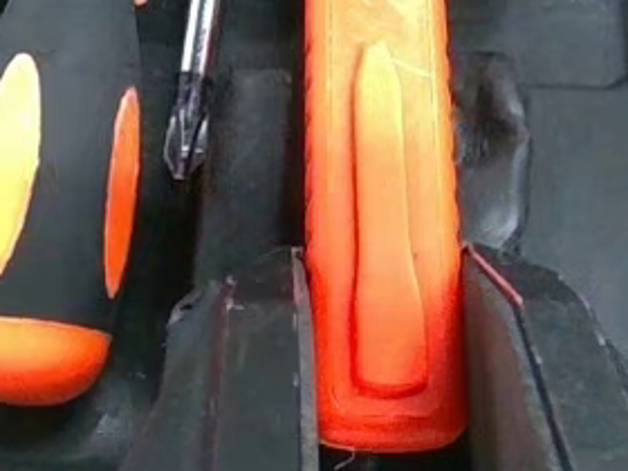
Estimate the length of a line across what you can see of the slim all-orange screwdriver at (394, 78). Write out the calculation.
True size ≈ 1.7 cm
Edge pixels: (302, 82), (450, 77)
Apparent size = √((450 - 302)² + (82 - 77)²) = 148 px
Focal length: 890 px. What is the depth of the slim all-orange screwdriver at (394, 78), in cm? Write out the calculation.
Distance from the camera = focal length × true size / apparent size = 890 × 1.7 / 148 = 10.2 cm
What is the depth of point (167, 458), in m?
0.065
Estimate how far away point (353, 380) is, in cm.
8.8
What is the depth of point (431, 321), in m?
0.089
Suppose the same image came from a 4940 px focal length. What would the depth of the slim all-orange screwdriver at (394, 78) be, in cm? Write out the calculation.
Distance from the camera = focal length × true size / apparent size = 4940 × 1.7 / 148 = 56.7 cm
